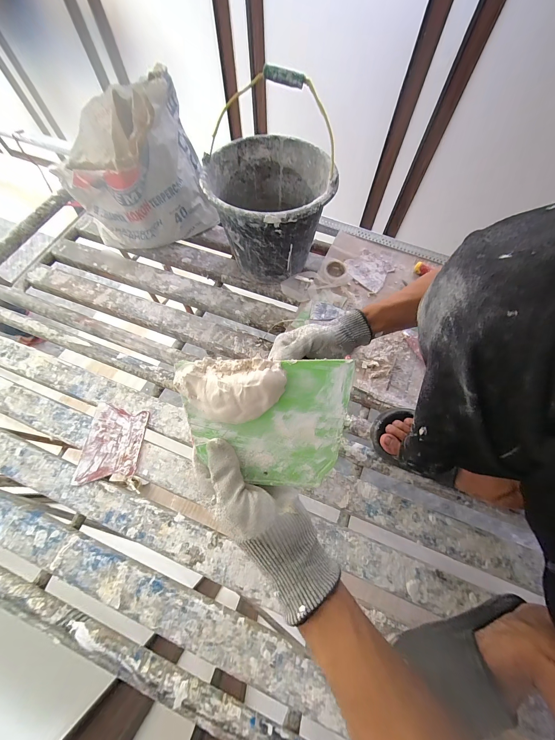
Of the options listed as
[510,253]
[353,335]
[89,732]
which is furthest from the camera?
[89,732]

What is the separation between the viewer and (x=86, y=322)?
0.670 m

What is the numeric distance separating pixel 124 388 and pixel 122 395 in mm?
18

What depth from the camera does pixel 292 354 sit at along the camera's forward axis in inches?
13.40

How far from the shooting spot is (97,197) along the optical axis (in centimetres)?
61.4

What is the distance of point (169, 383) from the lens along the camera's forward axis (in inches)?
24.33

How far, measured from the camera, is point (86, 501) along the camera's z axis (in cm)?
51.6

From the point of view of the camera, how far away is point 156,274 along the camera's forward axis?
727mm

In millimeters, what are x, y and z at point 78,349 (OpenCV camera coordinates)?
(-486, -49, 651)

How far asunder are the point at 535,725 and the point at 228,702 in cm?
44.9

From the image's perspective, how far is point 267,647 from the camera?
17.05 inches

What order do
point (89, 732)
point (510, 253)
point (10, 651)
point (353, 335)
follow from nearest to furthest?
1. point (510, 253)
2. point (353, 335)
3. point (89, 732)
4. point (10, 651)

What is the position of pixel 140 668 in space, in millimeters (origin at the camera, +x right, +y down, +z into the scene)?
(-216, 472, 421)

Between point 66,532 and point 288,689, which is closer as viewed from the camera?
point 288,689

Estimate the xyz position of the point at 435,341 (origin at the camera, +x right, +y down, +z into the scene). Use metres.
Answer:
(0.127, -0.023, 0.214)

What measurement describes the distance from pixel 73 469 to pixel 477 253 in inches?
28.31

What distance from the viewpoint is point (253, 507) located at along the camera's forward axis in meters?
0.235

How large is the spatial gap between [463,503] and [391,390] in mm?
252

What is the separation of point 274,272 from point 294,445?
1.712ft

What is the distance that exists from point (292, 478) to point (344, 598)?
0.366 ft

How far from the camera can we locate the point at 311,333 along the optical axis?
0.354 m

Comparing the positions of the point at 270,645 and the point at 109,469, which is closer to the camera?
the point at 270,645
